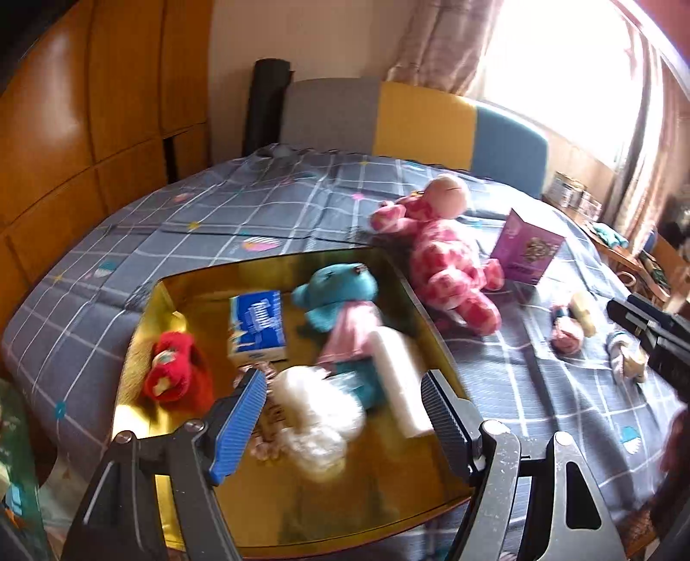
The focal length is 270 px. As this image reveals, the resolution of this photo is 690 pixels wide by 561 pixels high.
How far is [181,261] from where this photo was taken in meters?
0.371

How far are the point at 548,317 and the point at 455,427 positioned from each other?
0.407 meters

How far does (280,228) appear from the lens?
1.463 feet

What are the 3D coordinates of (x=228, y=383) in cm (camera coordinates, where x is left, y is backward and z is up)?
(10.9, -22.9, -7.9)

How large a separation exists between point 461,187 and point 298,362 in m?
0.339

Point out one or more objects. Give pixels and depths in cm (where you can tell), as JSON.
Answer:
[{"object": "white fluffy toy", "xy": [317, 417], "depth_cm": 17.5}, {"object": "red plush", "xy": [170, 373], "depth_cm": 18.3}, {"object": "pink dress", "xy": [352, 333], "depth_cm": 23.0}, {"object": "white block", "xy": [399, 380], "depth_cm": 19.1}, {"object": "wooden wardrobe", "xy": [65, 143]}, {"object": "purple box", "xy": [528, 246], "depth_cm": 34.9}]

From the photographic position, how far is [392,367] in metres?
0.199

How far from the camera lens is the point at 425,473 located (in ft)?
0.579

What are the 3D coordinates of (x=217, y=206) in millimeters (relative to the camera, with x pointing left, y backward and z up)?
(284, -529, 217)

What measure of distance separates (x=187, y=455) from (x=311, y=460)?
0.124 meters

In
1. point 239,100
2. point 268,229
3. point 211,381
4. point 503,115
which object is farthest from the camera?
point 239,100

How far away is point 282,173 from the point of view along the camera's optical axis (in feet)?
2.248

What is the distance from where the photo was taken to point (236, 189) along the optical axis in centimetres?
61.4

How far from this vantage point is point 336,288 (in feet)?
0.800

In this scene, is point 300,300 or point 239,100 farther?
point 239,100

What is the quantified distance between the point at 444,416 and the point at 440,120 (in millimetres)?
1046

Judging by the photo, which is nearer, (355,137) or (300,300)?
(300,300)

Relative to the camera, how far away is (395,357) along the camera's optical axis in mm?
204
